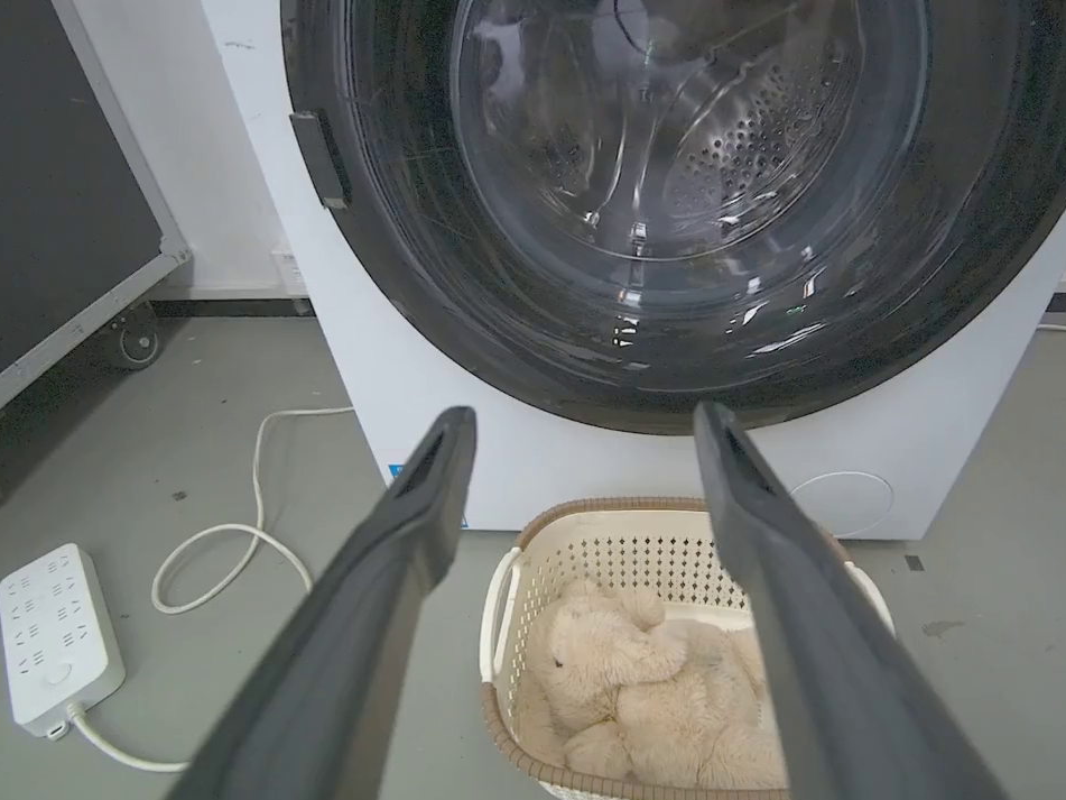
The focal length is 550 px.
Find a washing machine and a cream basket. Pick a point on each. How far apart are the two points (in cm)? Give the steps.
Washing machine: pixel (646, 205), depth ≈ 44.1 cm
Cream basket: pixel (627, 542), depth ≈ 54.9 cm
Gap in the image plane ≈ 30.2 cm
Depth gap = 54.9 − 44.1 = 10.8 cm
Total distance = √(gap in the image plane² + depth gap²) = √(30.2² + 10.8²) = 32.1 cm
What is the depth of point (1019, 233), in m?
0.339
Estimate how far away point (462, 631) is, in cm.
59.6
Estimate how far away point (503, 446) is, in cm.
56.2
